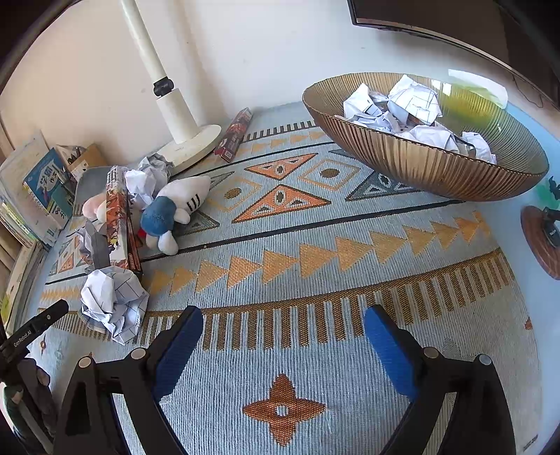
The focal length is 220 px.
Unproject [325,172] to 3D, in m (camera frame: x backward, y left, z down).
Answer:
(-0.201, -0.042, -0.075)

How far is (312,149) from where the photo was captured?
233 millimetres

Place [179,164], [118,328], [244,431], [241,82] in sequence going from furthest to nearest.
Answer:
[241,82] → [179,164] → [118,328] → [244,431]

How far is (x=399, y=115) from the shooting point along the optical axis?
0.547 ft

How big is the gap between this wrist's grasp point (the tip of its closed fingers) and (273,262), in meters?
0.036

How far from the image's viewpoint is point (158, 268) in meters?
0.176

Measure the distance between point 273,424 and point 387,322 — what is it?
8.1cm

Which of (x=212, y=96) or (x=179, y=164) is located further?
(x=212, y=96)

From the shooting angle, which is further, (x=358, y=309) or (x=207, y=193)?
(x=207, y=193)

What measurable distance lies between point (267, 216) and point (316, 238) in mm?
49

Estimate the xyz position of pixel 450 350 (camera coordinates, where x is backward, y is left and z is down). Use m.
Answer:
(-0.086, -0.097, 0.059)

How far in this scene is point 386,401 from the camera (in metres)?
0.083

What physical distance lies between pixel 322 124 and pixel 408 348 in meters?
0.159

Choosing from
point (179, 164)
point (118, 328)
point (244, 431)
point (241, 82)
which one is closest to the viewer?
point (244, 431)

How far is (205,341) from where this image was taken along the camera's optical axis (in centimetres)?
12.6

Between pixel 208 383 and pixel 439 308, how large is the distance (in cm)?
14.9

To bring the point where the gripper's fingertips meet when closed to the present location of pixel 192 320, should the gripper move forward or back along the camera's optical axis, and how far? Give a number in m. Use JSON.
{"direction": "back", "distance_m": 0.035}

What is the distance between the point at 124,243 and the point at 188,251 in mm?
63

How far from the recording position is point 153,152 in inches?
15.34

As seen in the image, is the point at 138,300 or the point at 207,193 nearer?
the point at 138,300

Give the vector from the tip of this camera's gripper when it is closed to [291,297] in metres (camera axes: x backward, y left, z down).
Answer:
(-0.004, -0.004, -0.006)

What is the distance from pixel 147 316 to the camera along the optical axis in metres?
0.147

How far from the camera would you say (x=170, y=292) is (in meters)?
0.157

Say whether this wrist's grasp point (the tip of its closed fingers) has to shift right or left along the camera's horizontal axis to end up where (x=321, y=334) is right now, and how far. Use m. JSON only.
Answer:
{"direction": "right", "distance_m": 0.021}

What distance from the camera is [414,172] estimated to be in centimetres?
10.8

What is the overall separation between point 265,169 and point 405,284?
180mm

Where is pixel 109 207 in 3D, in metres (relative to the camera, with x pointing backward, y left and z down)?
(-0.168, 0.179, -0.043)
